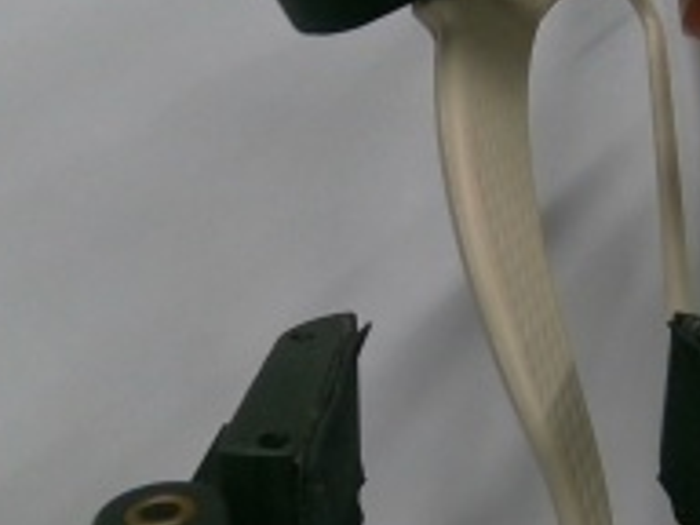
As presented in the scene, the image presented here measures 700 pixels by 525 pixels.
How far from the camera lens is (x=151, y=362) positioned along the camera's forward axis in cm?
19.4

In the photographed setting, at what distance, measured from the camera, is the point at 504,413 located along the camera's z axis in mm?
197

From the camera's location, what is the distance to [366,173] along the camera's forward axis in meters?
0.250

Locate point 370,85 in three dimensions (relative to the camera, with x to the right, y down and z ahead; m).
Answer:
(0.008, -0.060, 0.278)

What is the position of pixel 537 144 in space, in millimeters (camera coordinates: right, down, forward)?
(65, -40, 270)

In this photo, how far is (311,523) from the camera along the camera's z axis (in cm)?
7.5

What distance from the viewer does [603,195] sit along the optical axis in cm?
25.9

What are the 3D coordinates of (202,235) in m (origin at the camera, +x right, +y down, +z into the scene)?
(-0.040, -0.007, 0.224)

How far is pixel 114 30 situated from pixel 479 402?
178 millimetres

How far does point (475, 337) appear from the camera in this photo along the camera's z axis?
212 millimetres

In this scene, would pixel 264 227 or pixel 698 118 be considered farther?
pixel 698 118

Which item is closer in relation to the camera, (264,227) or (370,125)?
(264,227)

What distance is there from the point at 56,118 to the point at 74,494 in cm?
12.3

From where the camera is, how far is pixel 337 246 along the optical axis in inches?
8.97

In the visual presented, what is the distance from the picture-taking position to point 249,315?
8.18 inches

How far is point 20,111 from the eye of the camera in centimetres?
24.8

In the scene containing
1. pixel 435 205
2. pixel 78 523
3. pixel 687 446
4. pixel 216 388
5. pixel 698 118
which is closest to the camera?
pixel 687 446

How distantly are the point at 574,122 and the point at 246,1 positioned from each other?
127 millimetres

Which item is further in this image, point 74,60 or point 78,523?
point 74,60

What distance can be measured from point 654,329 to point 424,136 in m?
0.098

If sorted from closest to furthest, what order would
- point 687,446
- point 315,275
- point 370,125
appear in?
point 687,446 → point 315,275 → point 370,125

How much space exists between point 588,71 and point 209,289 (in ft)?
0.583
